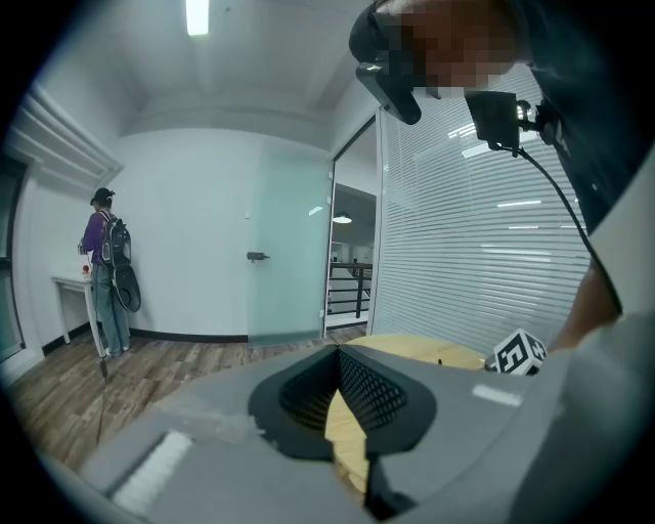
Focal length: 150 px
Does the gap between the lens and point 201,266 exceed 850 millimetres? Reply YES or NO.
YES
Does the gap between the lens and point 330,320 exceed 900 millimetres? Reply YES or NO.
YES
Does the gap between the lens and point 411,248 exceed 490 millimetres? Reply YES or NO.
YES
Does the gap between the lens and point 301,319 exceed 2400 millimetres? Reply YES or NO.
NO
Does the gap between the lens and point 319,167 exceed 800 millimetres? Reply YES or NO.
YES
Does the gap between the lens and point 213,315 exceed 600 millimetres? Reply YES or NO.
YES
